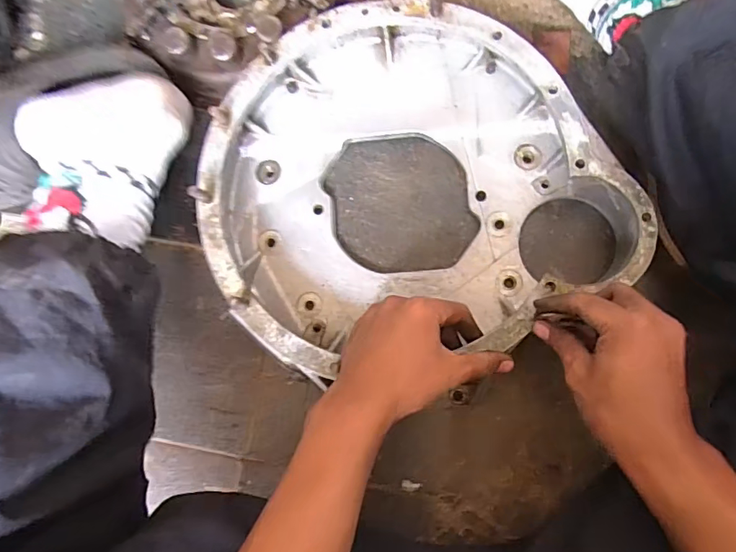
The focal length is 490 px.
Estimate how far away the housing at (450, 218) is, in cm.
46.2
